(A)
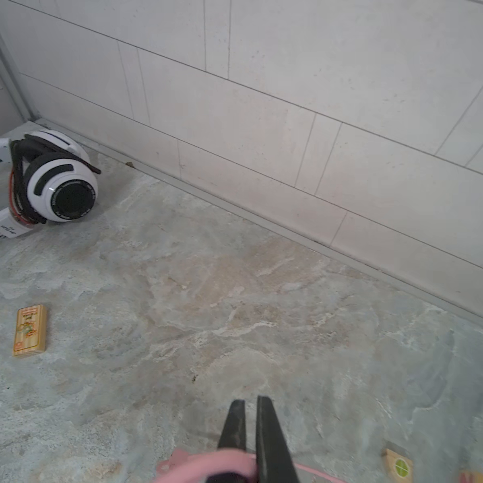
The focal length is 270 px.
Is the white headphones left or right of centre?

Left

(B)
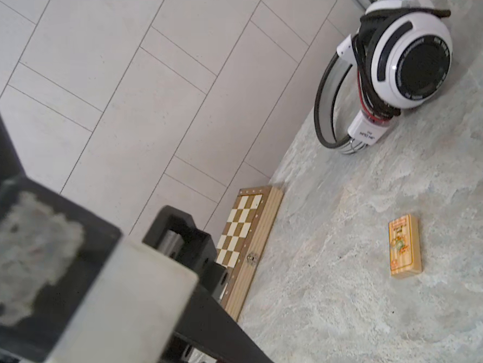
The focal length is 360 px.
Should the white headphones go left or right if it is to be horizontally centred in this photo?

Left

